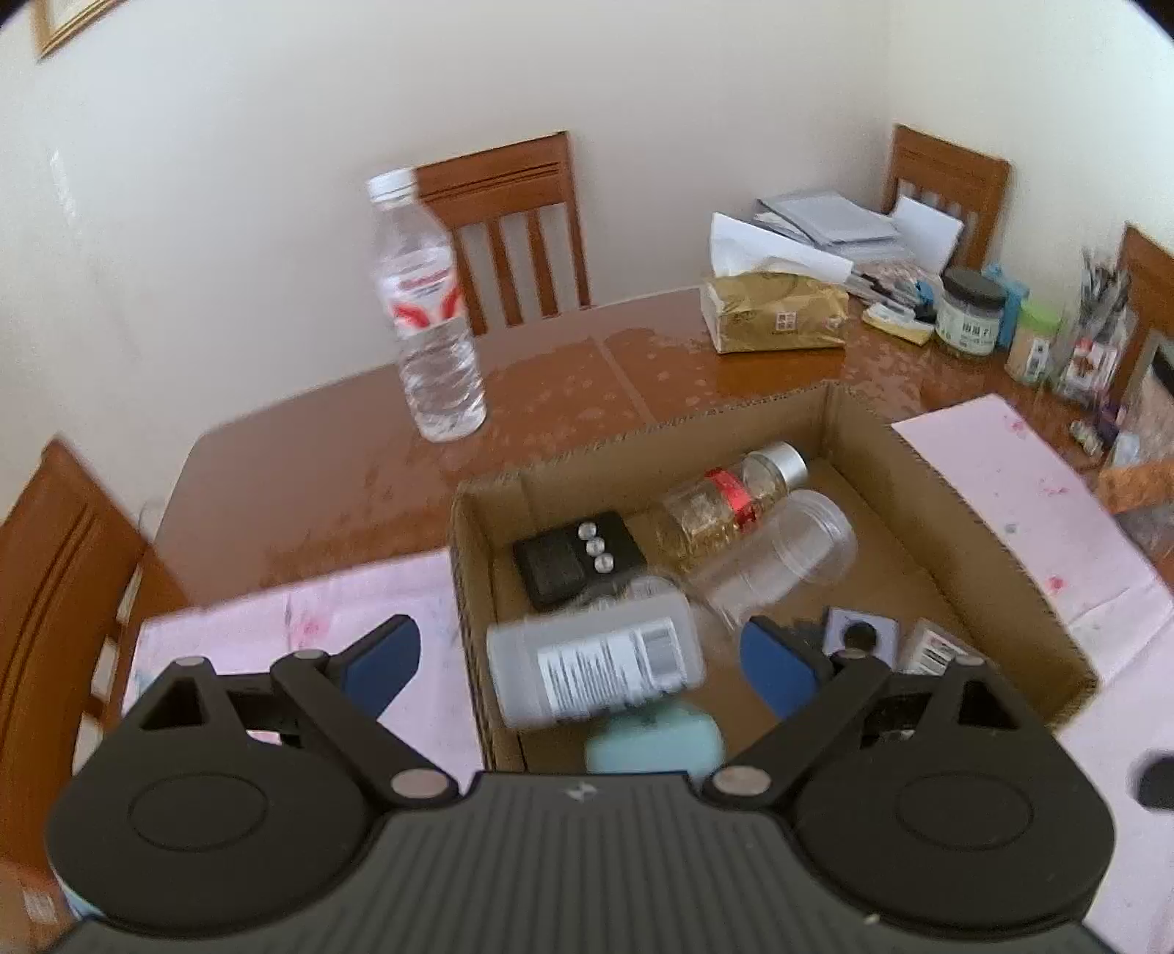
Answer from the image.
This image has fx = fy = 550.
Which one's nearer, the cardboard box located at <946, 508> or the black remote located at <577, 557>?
The cardboard box is closer to the camera.
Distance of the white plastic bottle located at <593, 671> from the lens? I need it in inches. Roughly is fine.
Looks like 8 inches.
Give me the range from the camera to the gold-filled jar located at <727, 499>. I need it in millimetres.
279 millimetres, roughly.
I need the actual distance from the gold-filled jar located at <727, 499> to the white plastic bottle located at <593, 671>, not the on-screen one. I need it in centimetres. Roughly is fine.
Best guess: 12 centimetres.
